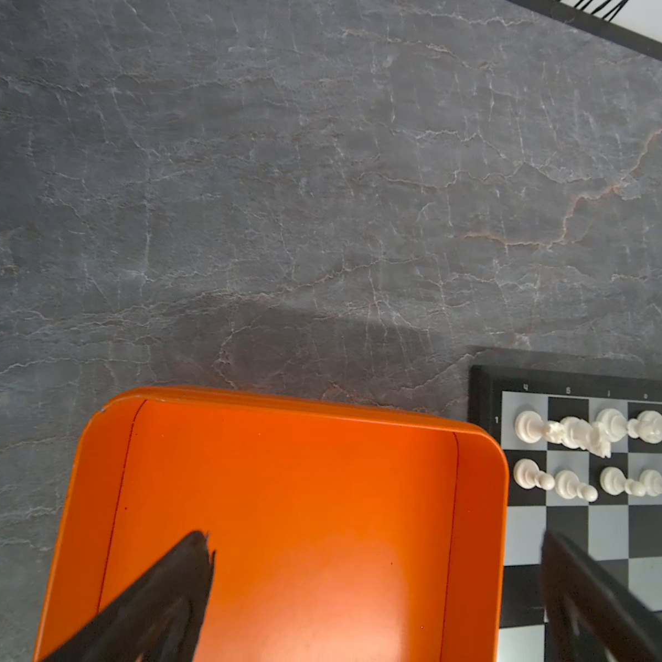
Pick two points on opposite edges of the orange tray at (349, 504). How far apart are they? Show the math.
Real size ≈ 18.3 cm
Edges: (61, 523), (504, 526)
Size in the image = sqrt((504 - 61)^2 + (526 - 523)^2) = 443 px
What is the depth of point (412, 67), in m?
0.250
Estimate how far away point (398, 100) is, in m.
0.245
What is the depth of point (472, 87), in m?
0.261
